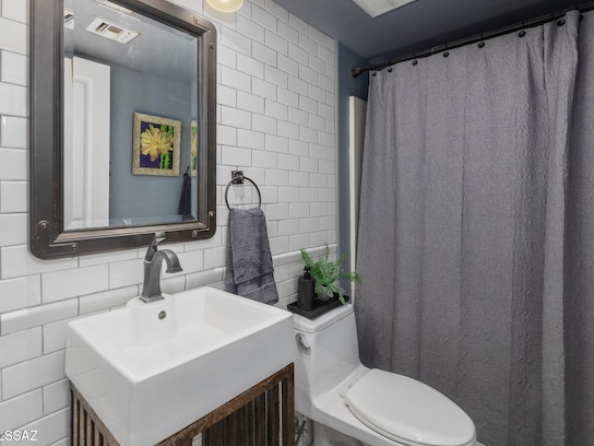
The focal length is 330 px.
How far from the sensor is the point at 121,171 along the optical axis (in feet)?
3.59

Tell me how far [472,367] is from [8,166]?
2.06 metres

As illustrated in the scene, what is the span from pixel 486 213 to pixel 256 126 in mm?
1189

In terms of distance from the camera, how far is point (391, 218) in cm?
196

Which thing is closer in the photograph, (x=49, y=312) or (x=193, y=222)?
(x=49, y=312)

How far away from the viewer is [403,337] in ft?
6.22

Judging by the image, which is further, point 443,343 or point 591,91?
point 443,343

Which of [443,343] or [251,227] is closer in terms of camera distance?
[251,227]

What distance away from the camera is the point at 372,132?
6.66 ft

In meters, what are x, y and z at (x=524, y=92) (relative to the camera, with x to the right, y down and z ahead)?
(1.04, -0.60, 1.53)

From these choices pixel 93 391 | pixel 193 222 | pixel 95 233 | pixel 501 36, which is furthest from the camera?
pixel 501 36

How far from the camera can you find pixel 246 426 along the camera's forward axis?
3.48 feet

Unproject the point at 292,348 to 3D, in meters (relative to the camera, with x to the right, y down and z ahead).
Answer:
(-0.02, 0.39, 1.03)

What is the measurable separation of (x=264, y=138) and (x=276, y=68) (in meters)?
0.36

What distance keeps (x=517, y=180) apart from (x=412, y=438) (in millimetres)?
1199

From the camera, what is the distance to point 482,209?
1643 mm

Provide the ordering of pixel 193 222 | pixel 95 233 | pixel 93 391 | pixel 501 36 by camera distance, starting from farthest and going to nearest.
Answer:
pixel 501 36 → pixel 193 222 → pixel 95 233 → pixel 93 391

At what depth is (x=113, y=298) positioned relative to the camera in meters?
1.05

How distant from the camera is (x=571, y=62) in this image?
4.54 ft

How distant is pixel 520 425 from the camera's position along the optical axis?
61.4 inches

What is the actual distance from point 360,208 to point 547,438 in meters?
1.39

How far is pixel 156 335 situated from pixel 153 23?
1068 mm

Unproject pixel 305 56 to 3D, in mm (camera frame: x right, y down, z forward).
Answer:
(42, -882, 1746)
